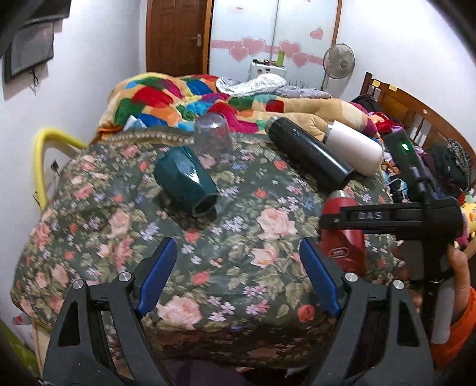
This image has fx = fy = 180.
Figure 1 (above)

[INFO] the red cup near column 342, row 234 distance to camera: 0.173m
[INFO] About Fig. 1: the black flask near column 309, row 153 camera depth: 0.295m
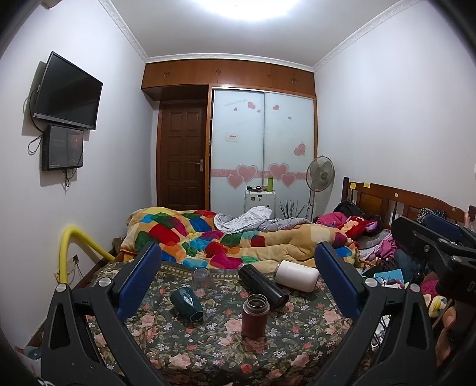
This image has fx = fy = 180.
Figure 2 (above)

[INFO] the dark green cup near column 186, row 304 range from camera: 0.387m
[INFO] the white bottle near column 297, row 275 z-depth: 0.497m
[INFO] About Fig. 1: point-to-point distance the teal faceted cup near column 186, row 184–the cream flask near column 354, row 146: 0.324m
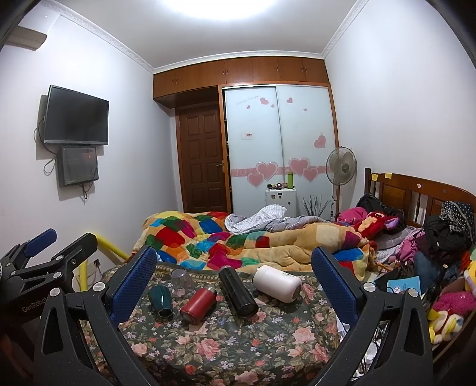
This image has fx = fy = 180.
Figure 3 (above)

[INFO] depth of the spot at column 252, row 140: 2.263m
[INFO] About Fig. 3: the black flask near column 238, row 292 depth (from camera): 0.450m
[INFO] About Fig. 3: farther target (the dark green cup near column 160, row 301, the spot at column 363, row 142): the spot at column 363, row 142
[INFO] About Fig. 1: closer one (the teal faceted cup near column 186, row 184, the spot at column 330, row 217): the spot at column 330, row 217
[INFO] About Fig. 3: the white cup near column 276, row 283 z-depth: 0.453m
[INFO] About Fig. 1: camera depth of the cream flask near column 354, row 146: 0.311m
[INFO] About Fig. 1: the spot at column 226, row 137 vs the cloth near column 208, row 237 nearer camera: the cloth near column 208, row 237
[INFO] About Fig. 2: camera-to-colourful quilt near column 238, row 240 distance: 1.032m
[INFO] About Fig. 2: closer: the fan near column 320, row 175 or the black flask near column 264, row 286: the black flask
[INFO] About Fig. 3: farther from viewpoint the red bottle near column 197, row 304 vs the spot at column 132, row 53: the spot at column 132, row 53
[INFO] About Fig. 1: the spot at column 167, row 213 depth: 0.248m
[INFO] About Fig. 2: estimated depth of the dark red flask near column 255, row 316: 0.314m
